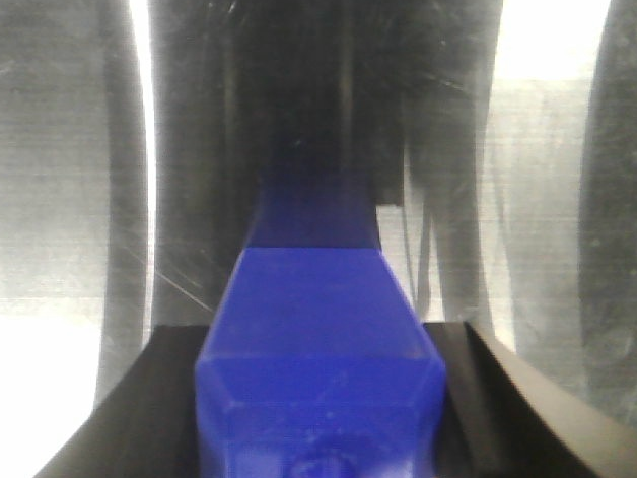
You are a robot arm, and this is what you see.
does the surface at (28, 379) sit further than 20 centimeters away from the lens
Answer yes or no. No.
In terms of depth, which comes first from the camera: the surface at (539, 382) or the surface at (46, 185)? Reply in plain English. Looking at the surface at (539, 382) and the surface at (46, 185), what sits nearer the lens is the surface at (539, 382).
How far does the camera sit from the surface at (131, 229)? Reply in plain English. In camera coordinates, the surface at (131, 229) has a depth of 14 centimeters.
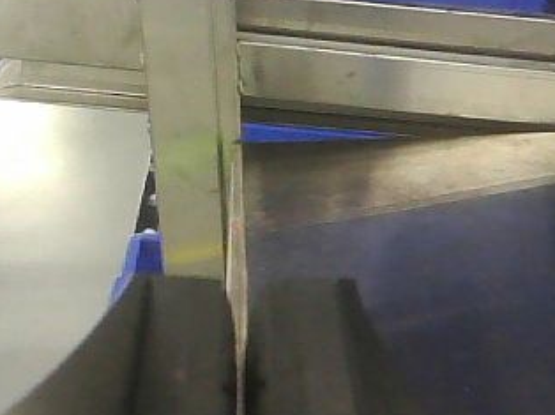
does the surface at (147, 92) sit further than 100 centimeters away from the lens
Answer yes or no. No.
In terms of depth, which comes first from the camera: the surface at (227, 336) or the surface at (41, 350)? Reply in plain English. Looking at the surface at (227, 336) and the surface at (41, 350), what sits nearer the lens is the surface at (227, 336).
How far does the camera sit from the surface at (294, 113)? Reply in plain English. In camera coordinates, the surface at (294, 113) has a depth of 62 centimeters.
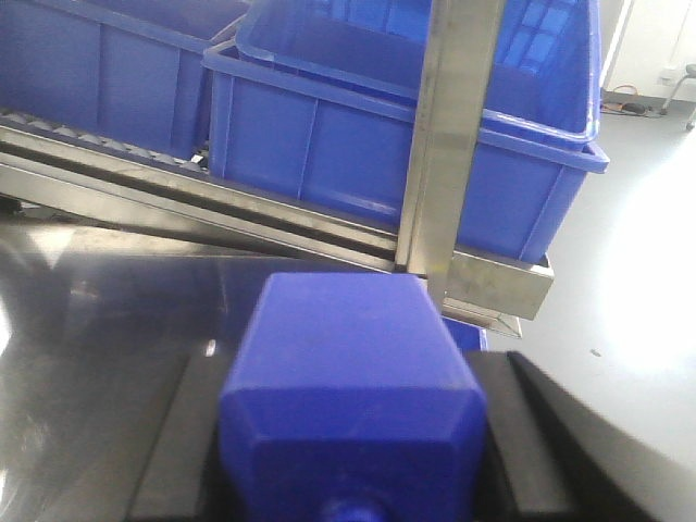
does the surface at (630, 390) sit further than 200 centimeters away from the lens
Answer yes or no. No.
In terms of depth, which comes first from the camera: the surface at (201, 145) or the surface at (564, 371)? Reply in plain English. Looking at the surface at (201, 145) and the surface at (564, 371), what sits nearer the lens is the surface at (201, 145).
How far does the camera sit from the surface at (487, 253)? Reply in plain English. In camera coordinates, the surface at (487, 253) has a depth of 64 centimeters.
